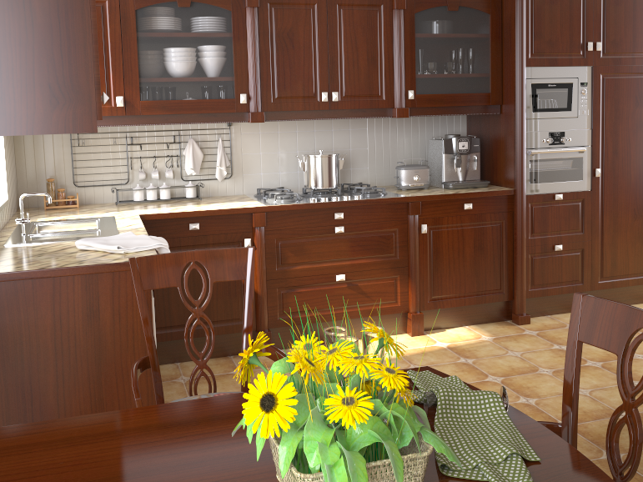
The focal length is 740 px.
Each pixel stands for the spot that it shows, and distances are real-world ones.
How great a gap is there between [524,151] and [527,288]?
2.79ft

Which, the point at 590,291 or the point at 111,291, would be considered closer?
the point at 111,291

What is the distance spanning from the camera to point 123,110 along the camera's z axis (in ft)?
12.3

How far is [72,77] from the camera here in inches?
95.0

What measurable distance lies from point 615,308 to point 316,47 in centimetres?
295

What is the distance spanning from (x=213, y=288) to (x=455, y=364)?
1315mm

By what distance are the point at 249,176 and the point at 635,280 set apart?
255 cm

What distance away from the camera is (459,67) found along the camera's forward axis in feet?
14.0

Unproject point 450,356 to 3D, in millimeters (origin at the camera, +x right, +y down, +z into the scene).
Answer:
(681, 605, 3931)

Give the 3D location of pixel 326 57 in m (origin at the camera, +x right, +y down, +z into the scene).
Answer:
(0.03, -1.02, 4.03)

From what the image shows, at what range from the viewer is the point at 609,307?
4.55ft

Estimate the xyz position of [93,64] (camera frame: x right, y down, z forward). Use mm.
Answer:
(-759, -588, 2428)

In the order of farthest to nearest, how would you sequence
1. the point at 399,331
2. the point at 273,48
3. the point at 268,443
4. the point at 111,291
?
the point at 399,331 → the point at 273,48 → the point at 111,291 → the point at 268,443

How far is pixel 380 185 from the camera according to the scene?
187 inches

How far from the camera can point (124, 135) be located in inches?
166

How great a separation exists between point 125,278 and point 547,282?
287 centimetres

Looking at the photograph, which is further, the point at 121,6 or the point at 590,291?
the point at 590,291

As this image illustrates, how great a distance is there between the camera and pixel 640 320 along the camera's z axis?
1318 millimetres

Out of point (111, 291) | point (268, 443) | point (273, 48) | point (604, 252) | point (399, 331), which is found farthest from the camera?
point (604, 252)

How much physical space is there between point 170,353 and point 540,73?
2657 mm

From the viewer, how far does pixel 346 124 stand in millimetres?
4611

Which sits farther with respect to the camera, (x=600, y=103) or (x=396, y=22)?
(x=600, y=103)

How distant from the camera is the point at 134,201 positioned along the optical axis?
13.8ft
